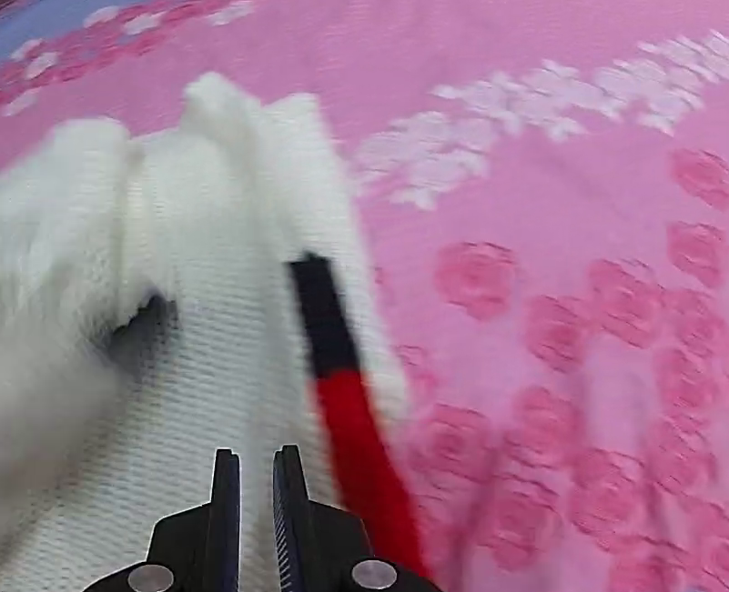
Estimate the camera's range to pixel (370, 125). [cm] 30.3 centimetres
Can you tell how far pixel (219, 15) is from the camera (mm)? 411 millimetres
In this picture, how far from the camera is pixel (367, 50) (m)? 0.343 metres
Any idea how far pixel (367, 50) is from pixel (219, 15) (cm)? 15.3 centimetres
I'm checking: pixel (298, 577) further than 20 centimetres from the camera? No
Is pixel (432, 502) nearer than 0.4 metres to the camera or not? Yes
